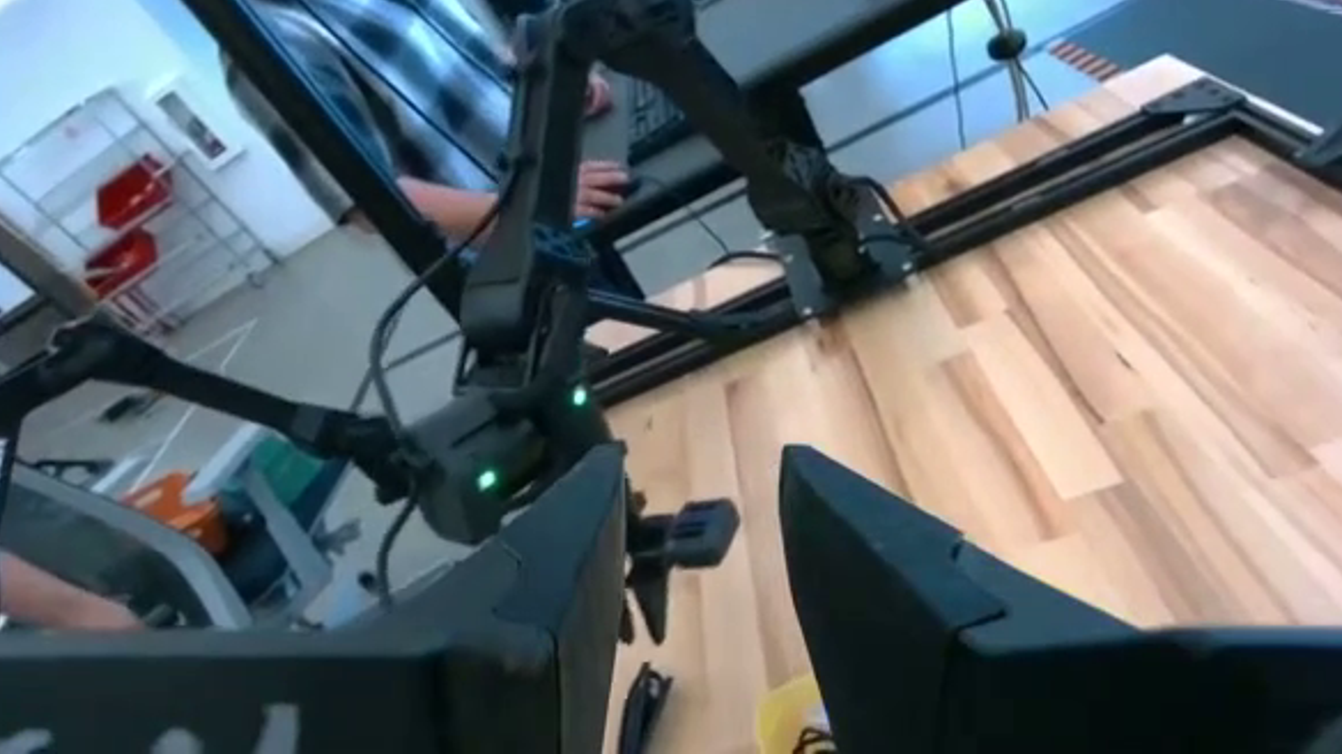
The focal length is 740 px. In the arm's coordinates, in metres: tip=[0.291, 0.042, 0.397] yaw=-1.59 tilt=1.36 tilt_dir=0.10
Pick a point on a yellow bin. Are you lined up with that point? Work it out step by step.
Yellow bin: pixel (787, 709)
Going straight down, the gripper lands: below the picture
Offset right in the picture: about -0.113 m
Offset up in the picture: about 0.181 m
Picture right, in the arm's axes = (cos(yaw), sin(yaw)) = (cos(-1.59), sin(-1.59)) = (-0.019, -1.000)
Picture up, in the arm's axes = (-sin(yaw), cos(yaw)) = (1.000, -0.019)
Move = offset right * picture right + offset up * picture up = -0.113 * (-0.019, -1.000) + 0.181 * (1.000, -0.019) = (0.183, 0.110) m
Target = tip + move = (0.291, 0.042) + (0.183, 0.110) = (0.474, 0.152) m
Length of the move = sqrt(0.183^2 + 0.110^2) = 0.214 m
Lined up (within 0.02 m)? 0.214 >= 0.02, so no
